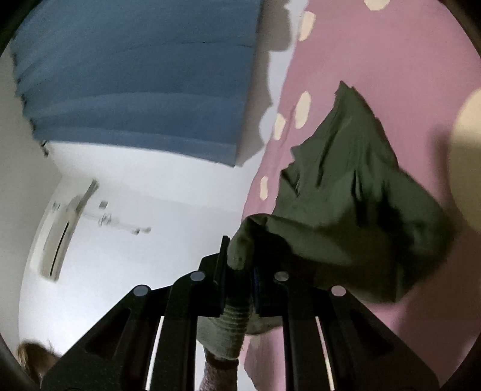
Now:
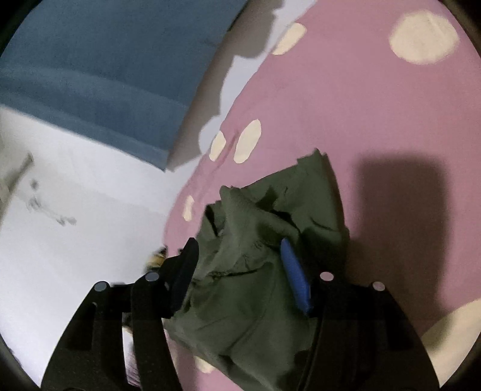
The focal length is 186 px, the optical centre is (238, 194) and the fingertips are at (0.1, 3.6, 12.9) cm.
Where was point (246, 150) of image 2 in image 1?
[303, 115]
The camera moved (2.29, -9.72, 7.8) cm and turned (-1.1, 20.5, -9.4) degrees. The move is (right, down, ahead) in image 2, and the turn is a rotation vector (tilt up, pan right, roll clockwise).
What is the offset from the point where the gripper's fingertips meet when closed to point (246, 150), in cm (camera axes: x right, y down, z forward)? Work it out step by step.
Match in image 1: (303, 115)
Lens distortion: too large to triangulate
Depth by eye ≈ 35.9 cm
Right of the camera ≈ 1.5 cm
Down from the camera ≈ -8.7 cm
Offset = (right, down, depth) − fingertips = (1.5, -8.7, 35.9) − (0.1, 3.6, 12.9) = (1.4, -12.3, 23.0) cm
Between the fingers? no
